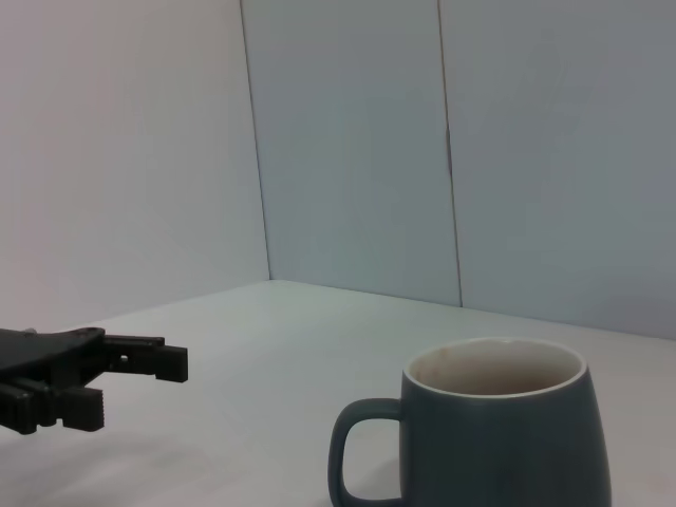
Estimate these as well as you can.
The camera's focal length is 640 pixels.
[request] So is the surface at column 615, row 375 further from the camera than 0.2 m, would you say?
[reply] yes
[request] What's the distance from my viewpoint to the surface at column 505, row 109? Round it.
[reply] 0.63 m
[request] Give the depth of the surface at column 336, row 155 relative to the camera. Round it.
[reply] 0.83 m
